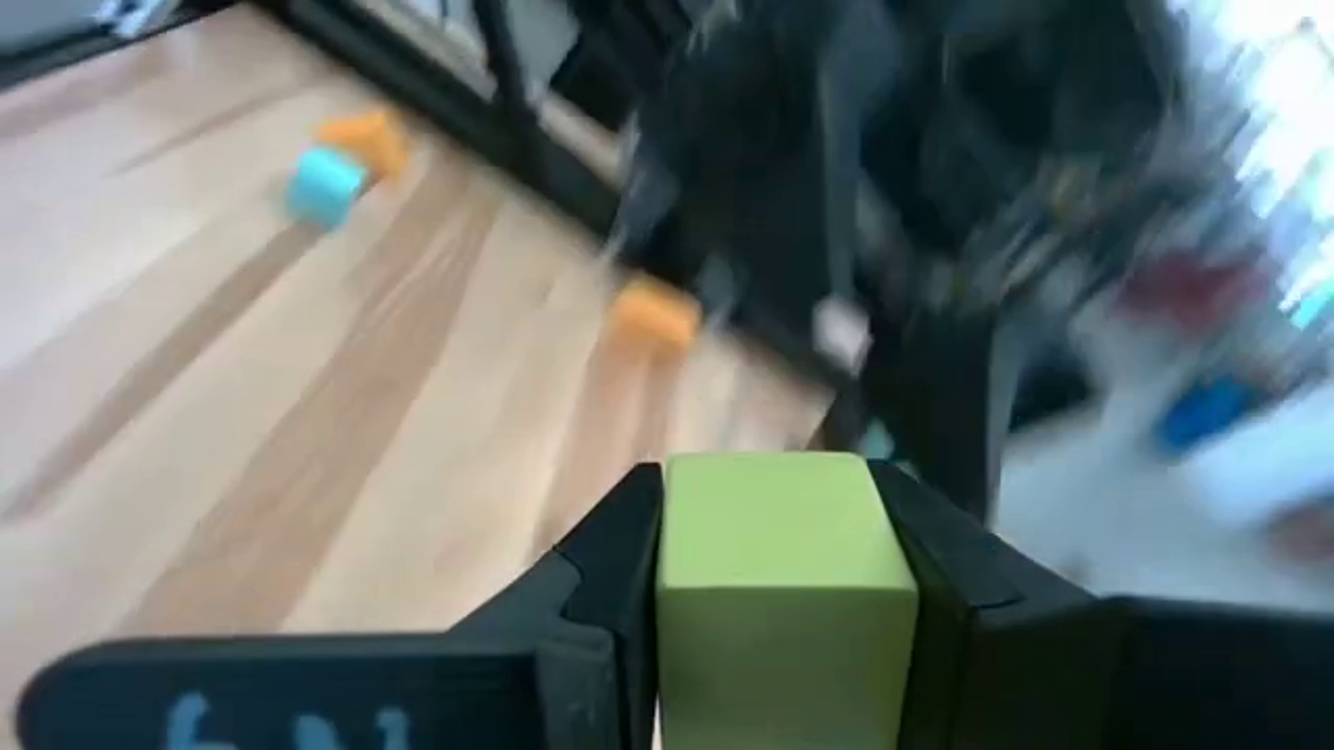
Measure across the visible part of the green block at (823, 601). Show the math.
Physical span ≈ 2.8 cm
Edge pixels: (657, 601), (916, 601)
Span in pixels = 916 - 657 = 259 px
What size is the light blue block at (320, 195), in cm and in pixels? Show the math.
Physical span ≈ 4.3 cm
Edge pixels: (308, 219), (342, 152)
Span in pixels = sqrt((342 - 308)^2 + (219 - 152)^2) = 75 px
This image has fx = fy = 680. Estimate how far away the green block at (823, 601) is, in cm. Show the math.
Distance = focal length * physical span / span in pixels = 680 * 2.8 / 259 = 7.4 cm
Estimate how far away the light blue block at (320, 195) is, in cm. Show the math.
Distance = focal length * physical span / span in pixels = 680 * 4.3 / 75 = 39.0 cm
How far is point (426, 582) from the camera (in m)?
0.310
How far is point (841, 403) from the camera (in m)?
0.608
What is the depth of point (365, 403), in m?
0.345
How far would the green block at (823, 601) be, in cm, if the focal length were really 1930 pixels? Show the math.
Distance = focal length * physical span / span in pixels = 1930 * 2.8 / 259 = 20.9 cm
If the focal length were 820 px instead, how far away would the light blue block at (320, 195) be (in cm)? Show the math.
Distance = focal length * physical span / span in pixels = 820 * 4.3 / 75 = 47.0 cm
